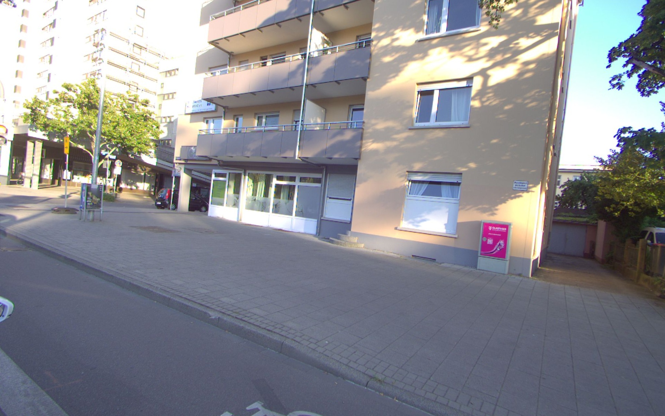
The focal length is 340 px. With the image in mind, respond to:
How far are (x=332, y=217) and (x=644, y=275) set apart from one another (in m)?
10.6

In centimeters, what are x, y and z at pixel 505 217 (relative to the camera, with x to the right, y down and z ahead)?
(476, 0, 947)

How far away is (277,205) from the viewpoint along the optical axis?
54.2ft

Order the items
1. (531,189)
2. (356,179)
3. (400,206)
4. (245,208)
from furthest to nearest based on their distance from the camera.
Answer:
(245,208) → (356,179) → (400,206) → (531,189)

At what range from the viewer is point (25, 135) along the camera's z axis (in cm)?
3077

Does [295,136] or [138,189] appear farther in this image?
[138,189]

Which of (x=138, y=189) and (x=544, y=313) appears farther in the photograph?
(x=138, y=189)

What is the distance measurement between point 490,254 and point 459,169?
2.56m

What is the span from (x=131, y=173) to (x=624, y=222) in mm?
52591

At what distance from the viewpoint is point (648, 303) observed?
731 centimetres

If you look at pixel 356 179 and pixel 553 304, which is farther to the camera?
pixel 356 179

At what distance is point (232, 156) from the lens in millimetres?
15738

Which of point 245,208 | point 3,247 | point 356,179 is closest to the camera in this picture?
point 3,247

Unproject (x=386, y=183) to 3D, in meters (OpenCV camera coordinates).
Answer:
(1.75, -1.11, 11.50)

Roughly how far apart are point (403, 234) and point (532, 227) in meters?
3.65

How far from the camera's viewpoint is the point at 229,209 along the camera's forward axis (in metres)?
18.3

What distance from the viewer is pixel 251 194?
59.1 ft

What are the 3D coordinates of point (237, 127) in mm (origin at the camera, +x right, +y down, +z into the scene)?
(-5210, -4651, 18393)

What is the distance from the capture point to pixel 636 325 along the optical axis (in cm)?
572

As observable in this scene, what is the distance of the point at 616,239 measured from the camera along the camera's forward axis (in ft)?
61.2

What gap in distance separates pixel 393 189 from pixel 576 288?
5.57 m

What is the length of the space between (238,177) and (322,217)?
6642 mm

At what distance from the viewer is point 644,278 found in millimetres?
10689
